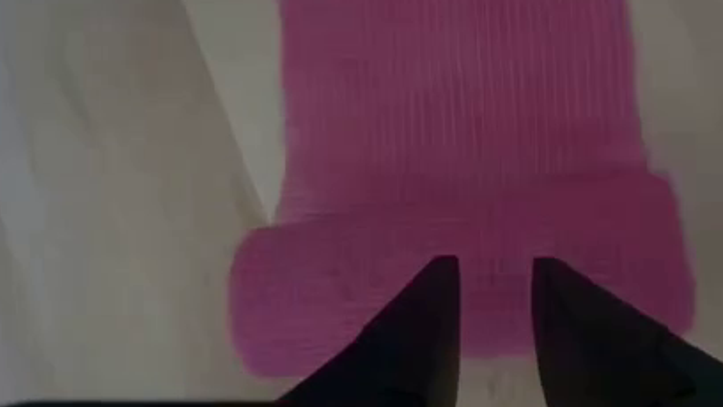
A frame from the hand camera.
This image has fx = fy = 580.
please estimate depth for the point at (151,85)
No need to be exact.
Approx. 19 cm.
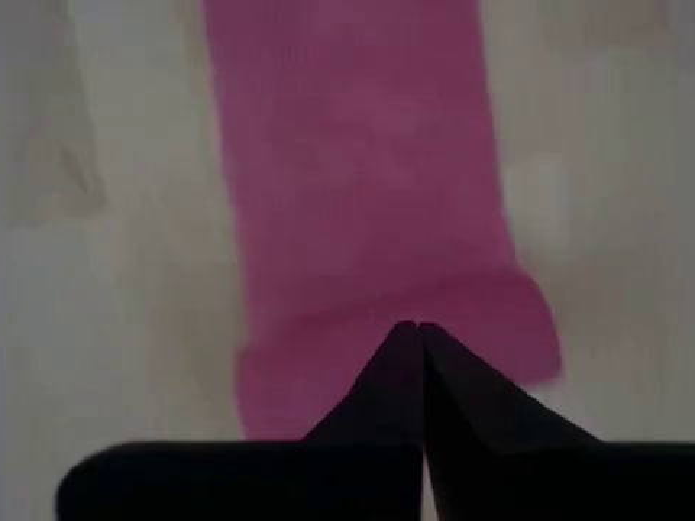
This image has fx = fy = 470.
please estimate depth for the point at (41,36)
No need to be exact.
Approx. 18 cm.
